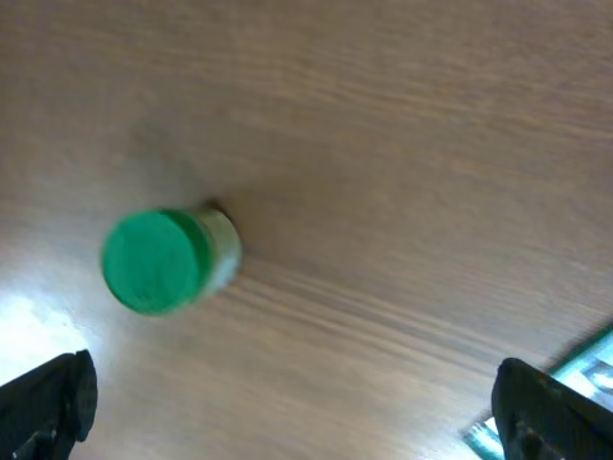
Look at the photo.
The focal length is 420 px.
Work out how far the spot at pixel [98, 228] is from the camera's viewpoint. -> 13.6 in
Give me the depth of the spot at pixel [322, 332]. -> 12.6 in
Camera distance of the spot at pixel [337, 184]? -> 12.1 in
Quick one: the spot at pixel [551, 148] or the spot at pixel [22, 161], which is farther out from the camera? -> the spot at pixel [22, 161]
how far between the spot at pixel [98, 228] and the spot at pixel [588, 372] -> 15.1 in
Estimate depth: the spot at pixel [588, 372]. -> 11.2 in
